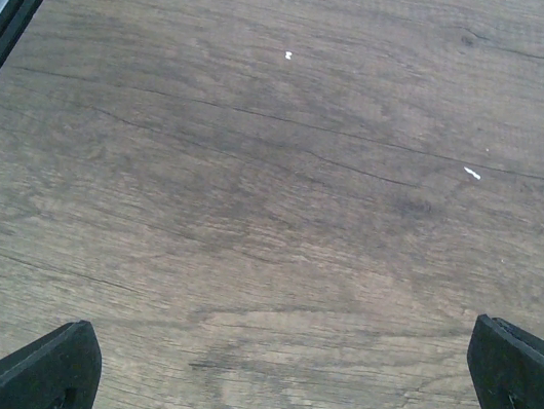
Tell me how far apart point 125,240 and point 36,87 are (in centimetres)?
14.6

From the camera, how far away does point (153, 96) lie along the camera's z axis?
31.7cm

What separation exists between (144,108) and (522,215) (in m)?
0.309

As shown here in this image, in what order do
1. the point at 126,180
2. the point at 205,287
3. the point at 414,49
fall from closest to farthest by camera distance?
the point at 205,287
the point at 126,180
the point at 414,49

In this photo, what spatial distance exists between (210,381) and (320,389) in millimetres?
68

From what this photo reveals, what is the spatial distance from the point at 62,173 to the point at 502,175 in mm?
339

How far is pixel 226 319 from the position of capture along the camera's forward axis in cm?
26.0

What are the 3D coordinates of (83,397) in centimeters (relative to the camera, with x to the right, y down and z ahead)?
(-4.2, 4.3, 9.0)

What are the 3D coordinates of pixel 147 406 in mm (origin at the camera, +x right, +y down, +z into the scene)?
(-73, 118, 238)

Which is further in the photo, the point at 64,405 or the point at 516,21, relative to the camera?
the point at 516,21

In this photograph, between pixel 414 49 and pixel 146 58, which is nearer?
pixel 146 58

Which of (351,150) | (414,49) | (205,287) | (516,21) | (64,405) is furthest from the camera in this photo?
(516,21)

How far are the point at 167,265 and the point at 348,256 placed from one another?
0.407ft

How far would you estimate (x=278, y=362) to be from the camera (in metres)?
0.253

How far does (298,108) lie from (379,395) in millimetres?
217

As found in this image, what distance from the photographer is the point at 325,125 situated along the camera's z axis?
1.059 ft

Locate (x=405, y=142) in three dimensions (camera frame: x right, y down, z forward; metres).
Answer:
(0.110, -0.051, 0.325)

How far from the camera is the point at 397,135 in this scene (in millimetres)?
327

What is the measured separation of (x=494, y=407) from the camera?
0.276 feet

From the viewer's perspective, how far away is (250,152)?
0.307m

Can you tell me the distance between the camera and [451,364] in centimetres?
26.3

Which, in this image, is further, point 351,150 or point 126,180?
point 351,150

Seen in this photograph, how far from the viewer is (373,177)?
30.9 centimetres
